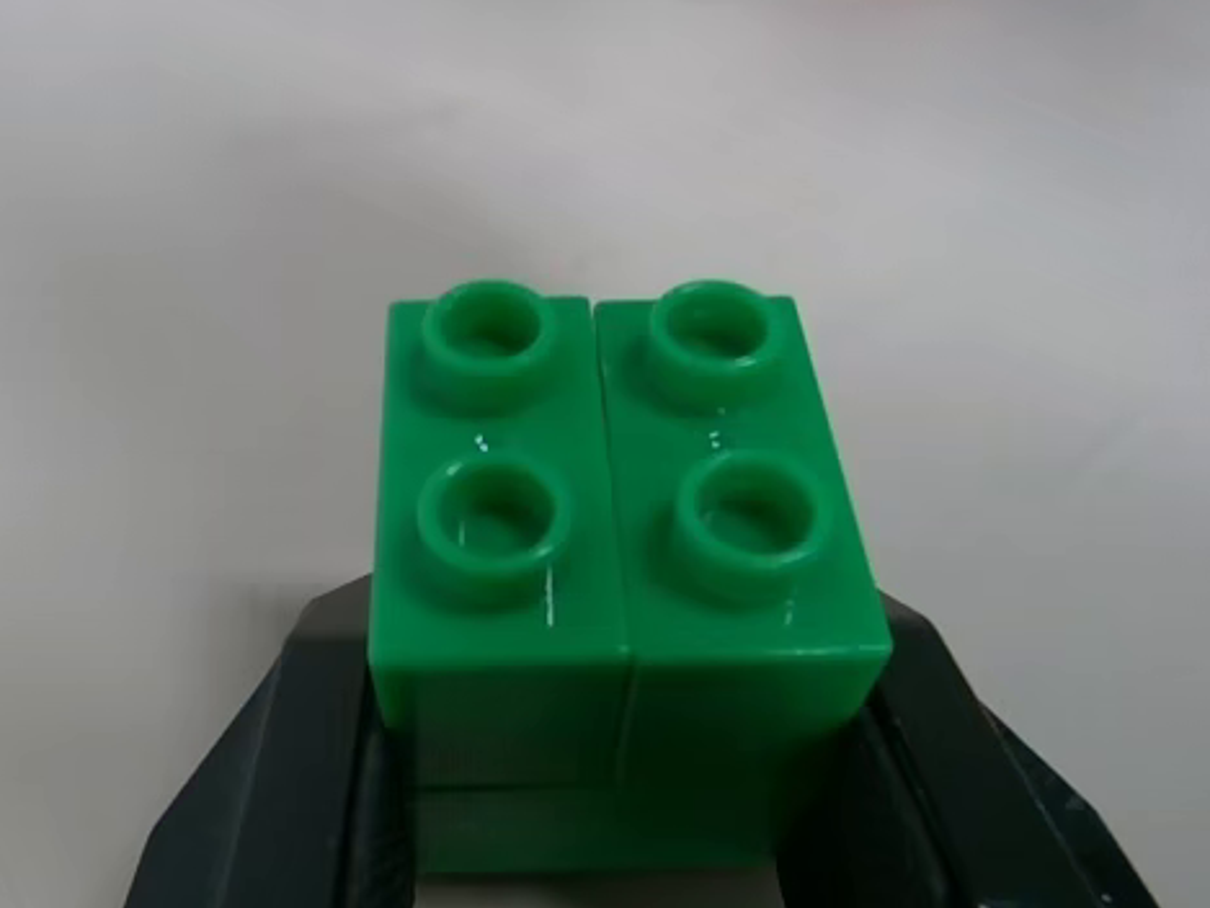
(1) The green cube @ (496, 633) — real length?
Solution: Probably 38 mm.
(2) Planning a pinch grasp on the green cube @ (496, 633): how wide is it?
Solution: Probably around 16 mm.
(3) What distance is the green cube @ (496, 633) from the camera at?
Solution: Roughly 65 mm from the viewpoint.
